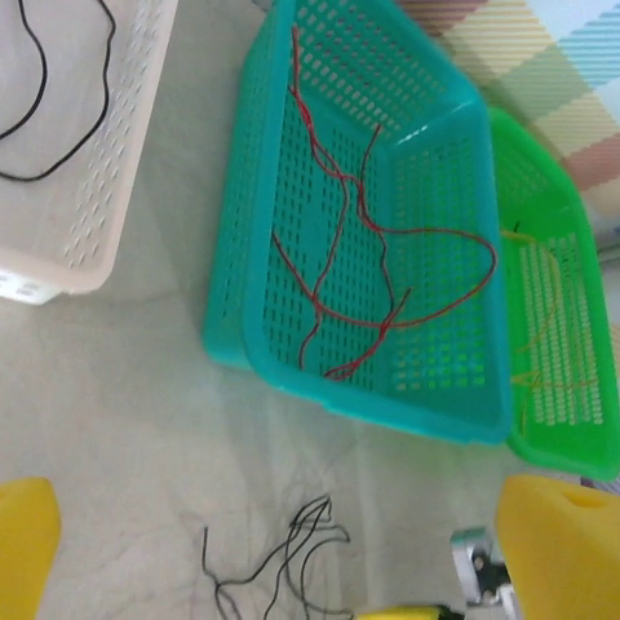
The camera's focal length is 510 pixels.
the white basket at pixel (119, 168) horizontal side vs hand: left
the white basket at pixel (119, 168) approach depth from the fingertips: 19.9 cm
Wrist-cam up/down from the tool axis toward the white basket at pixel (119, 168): up
